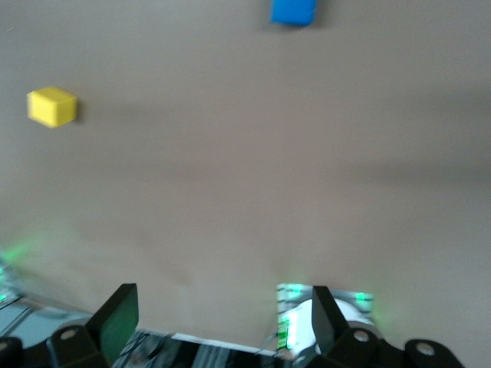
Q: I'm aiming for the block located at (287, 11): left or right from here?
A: I'm going with right.
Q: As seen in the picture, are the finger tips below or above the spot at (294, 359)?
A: The finger tips appear above the spot at (294, 359) in the picture.
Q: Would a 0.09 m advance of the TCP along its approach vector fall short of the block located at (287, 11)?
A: yes
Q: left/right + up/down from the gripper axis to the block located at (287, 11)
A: It's 0.061 m right and 0.245 m up.
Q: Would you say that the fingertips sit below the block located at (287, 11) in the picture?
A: Yes.
